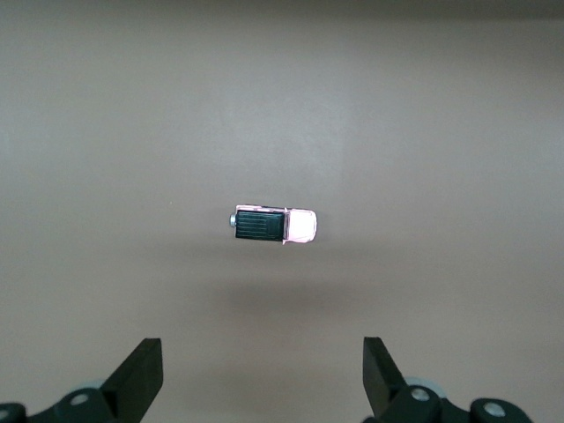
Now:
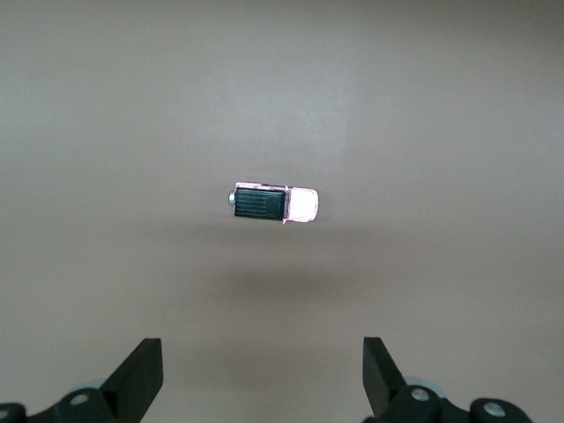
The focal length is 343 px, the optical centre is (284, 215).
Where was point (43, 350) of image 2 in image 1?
[45, 373]
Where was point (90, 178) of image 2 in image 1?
[95, 202]
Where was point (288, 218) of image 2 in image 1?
[288, 238]
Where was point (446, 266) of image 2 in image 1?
[443, 284]
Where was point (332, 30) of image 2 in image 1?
[327, 59]
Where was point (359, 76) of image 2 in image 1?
[353, 102]
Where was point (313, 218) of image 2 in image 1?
[312, 238]
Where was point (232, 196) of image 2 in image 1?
[233, 219]
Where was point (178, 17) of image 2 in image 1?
[181, 49]
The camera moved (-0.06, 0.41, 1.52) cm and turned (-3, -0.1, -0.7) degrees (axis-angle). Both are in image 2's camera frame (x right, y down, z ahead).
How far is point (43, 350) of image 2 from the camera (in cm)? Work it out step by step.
In image 1: (45, 373)
Lens distortion: small
With the camera's turn undone = (45, 373) rotated by (3, 0.1, 0.7) degrees = (49, 349)
Disparity in x = 49 - 43 = 6 px, too small to triangulate
Depth ≈ 57.4 cm
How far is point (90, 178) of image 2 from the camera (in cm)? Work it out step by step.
In image 1: (95, 202)
Lens distortion: small
With the camera's turn undone = (95, 202) rotated by (3, 0.1, 0.7) degrees = (95, 182)
Disparity in x = 95 - 90 = 5 px, too small to triangulate
Depth ≈ 53.3 cm
